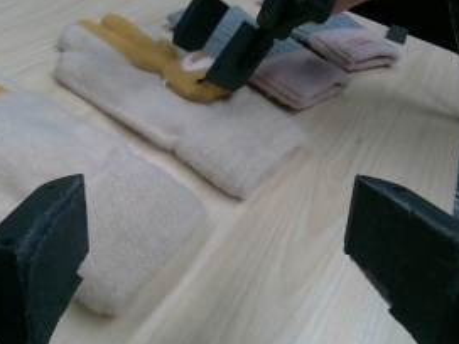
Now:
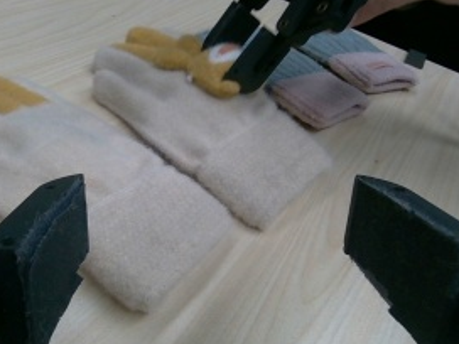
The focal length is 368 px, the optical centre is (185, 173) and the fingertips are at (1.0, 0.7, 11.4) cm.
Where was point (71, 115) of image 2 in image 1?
[32, 105]
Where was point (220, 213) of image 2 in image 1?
[193, 204]
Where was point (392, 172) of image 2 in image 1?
[375, 151]
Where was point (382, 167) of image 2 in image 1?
[364, 147]
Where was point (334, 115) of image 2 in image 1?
[314, 95]
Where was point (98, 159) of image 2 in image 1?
[59, 151]
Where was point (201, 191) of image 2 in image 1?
[174, 178]
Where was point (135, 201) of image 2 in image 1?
[101, 195]
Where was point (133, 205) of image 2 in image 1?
[98, 199]
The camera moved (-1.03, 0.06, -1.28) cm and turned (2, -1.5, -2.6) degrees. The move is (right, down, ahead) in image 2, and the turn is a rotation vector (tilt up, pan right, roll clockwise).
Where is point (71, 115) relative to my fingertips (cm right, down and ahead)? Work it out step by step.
Same point in image 1: (32, 105)
Lens distortion: small
Without the rotation = (32, 105) rotated by (-2, 1.5, 2.6) degrees = (47, 112)
Disparity in x = 47 − 71 = -24 px
Pixels from centre = 47 − 185 = -138 px
Depth = (focal length × move right − pixels from centre × move ahead) / disparity = (368 × (-1.03) − (-138) × (-1.28)) / (-24) = (-379.04 − 176.64) / (-24) = -555.68 / (-24) = 23.2 cm
Right of the camera = (x − centre x) × depth / focal length = (71 − 185) × 23.2 / 368 = -7.2 cm
Down from the camera = (y − centre y) × depth / focal length = (115 − 173) × 23.2 / 368 = -3.7 cm
Offset = (right, down, depth) − fingertips = (-7.2, -3.7, 23.2) − (1.0, 0.7, 11.4) = (-8.2, -4.4, 11.8) cm
Between the fingers? no
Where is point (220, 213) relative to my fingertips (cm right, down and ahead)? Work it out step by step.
Same point in image 1: (193, 204)
Lens distortion: small
Without the rotation = (193, 204) rotated by (-2, 1.5, 2.6) degrees = (201, 218)
Disparity in x = 201 − 220 = -19 px
Pixels from centre = 201 − 185 = 16 px
Depth = (focal length × move right − pixels from centre × move ahead) / disparity = (368 × (-1.03) − 16 × (-1.28)) / (-19) = (-379.04 − (-20.48)) / (-19) = -358.56 / (-19) = 18.9 cm
Right of the camera = (x − centre x) × depth / focal length = (220 − 185) × 18.9 / 368 = 1.8 cm
Down from the camera = (y − centre y) × depth / focal length = (213 − 173) × 18.9 / 368 = 2.1 cm
Offset = (right, down, depth) − fingertips = (1.8, 2.1, 18.9) − (1.0, 0.7, 11.4) = (0.8, 1.4, 7.5) cm
Between the fingers? no
